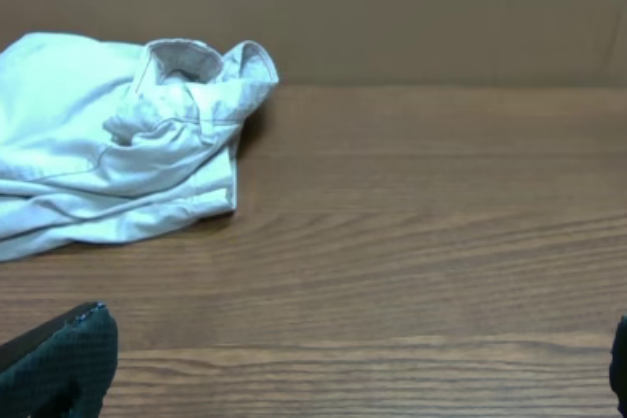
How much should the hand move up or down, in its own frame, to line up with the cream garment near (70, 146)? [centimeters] Go 9.3 cm down.
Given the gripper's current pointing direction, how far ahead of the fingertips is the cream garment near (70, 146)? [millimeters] Something like 270 mm.
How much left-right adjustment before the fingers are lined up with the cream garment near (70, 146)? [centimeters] Roughly 21.6 cm to the left.
